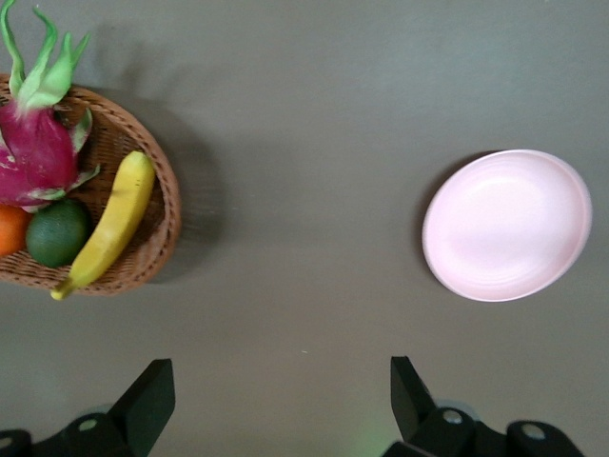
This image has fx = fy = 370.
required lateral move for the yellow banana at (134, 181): Left
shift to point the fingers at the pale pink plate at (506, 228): 26.8 cm right; 2.7 cm up
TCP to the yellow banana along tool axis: 25.1 cm
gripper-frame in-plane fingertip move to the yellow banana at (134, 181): 17.6 cm left; 8.5 cm up
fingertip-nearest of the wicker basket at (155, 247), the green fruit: The wicker basket
